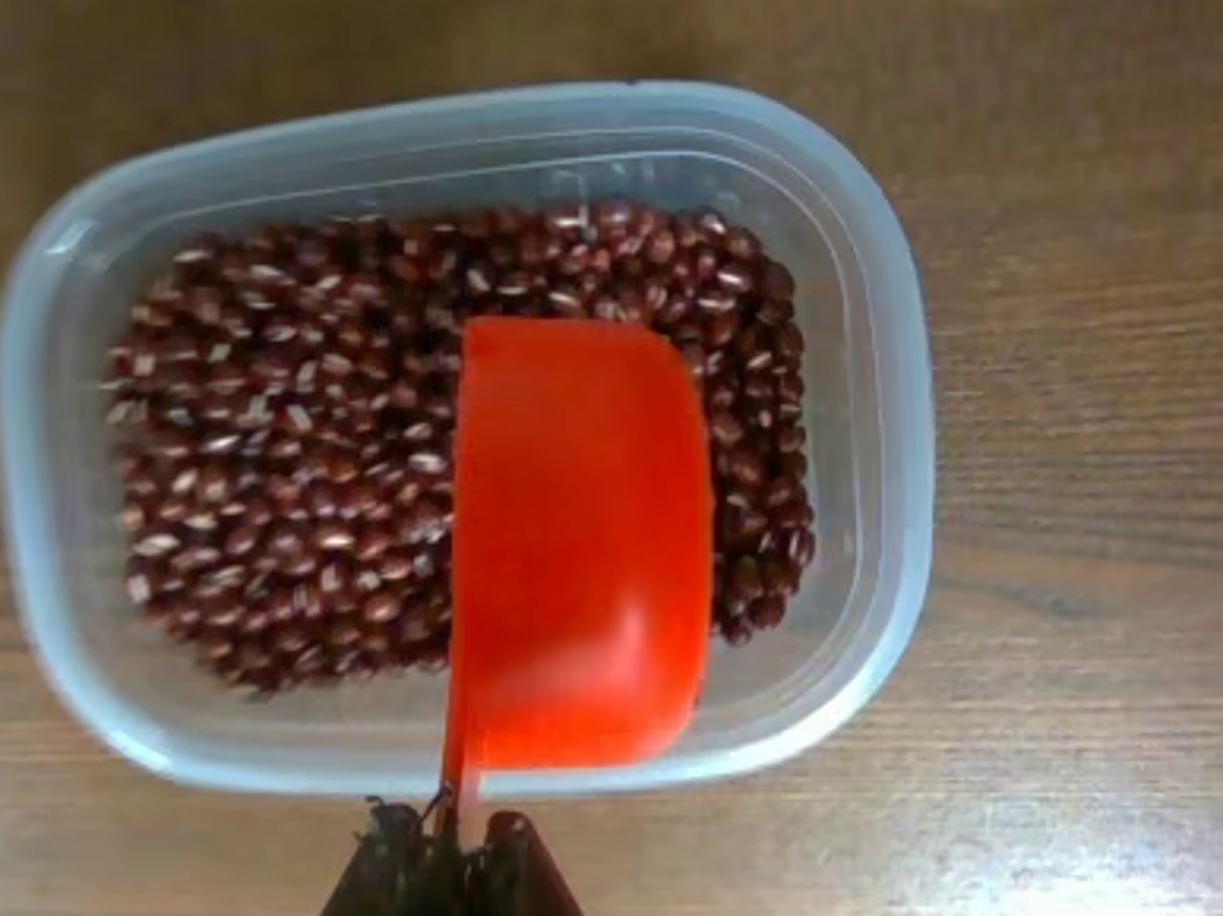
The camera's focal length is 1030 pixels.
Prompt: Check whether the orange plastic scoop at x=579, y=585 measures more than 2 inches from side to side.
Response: Nope.

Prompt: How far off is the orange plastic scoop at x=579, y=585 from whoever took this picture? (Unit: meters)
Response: Approximately 0.112 meters.

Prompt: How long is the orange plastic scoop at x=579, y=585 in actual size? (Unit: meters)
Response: Approximately 0.054 meters.

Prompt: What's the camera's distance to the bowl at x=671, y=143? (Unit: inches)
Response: Approximately 6.7 inches.

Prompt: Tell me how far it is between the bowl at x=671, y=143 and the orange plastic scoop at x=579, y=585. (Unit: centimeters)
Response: Approximately 9.2 centimeters.

